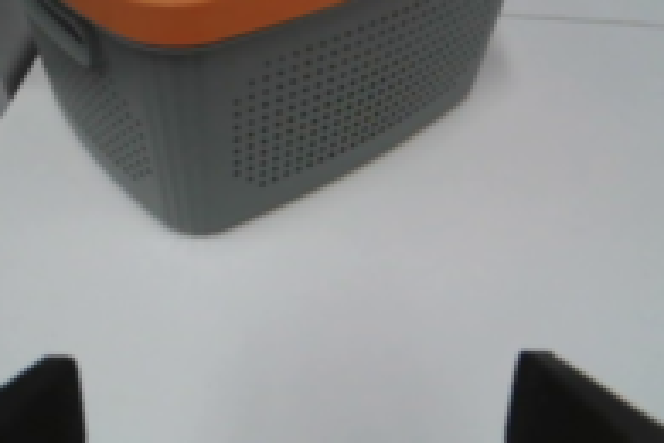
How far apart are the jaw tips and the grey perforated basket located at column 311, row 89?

About 32.3cm.

